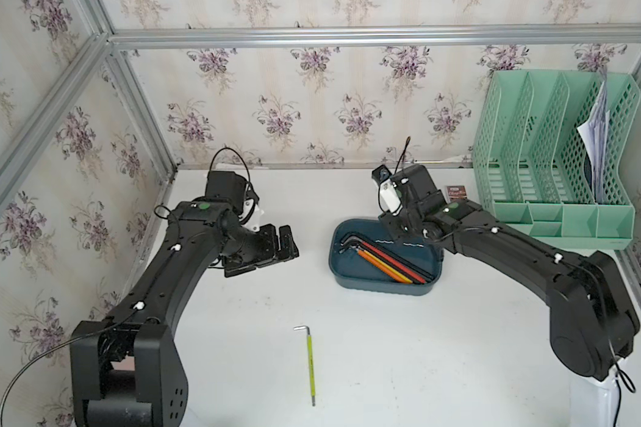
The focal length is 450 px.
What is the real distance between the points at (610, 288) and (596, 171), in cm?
55.8
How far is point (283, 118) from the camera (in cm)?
116.1
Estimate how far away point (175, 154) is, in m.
1.235
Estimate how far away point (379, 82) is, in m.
1.090
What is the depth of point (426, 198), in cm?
72.7
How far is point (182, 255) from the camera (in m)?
0.547
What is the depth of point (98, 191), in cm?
95.8
